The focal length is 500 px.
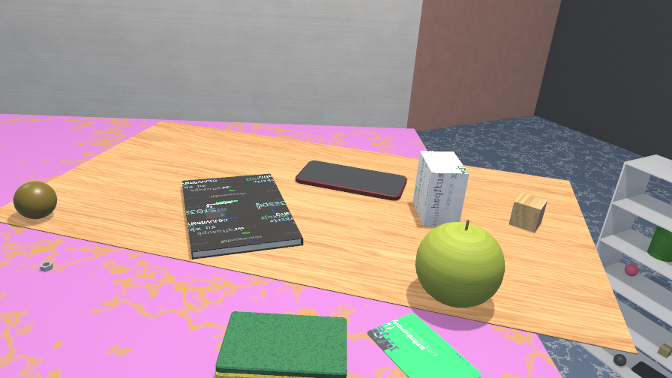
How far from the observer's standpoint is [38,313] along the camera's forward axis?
438mm

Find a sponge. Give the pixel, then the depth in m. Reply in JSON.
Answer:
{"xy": [283, 346], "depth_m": 0.364}

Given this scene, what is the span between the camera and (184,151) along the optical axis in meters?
0.779

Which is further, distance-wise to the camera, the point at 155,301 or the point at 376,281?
the point at 376,281

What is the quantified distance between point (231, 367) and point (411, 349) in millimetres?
157

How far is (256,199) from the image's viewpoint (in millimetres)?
628

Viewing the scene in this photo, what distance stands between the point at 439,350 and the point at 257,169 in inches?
15.82

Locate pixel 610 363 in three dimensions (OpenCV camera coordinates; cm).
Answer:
(94.4, 60.0, 173.8)

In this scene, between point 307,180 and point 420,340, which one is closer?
point 420,340

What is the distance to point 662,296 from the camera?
1.639 meters

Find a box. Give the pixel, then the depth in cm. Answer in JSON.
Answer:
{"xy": [439, 187], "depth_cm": 58.9}

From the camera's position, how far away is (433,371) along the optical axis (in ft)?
1.324

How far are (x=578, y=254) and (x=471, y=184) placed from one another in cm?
19.4

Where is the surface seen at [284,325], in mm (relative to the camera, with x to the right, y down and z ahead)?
(-39, 104, 385)

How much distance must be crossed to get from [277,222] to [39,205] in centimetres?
26.0

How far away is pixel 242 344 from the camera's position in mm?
364

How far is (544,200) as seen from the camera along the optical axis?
62.3 cm

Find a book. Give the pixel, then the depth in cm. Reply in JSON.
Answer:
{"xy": [237, 216], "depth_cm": 58.8}

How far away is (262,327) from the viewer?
38.1 cm

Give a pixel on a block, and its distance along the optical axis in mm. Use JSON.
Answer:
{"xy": [528, 212], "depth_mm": 610}

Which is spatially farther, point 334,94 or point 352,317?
point 334,94
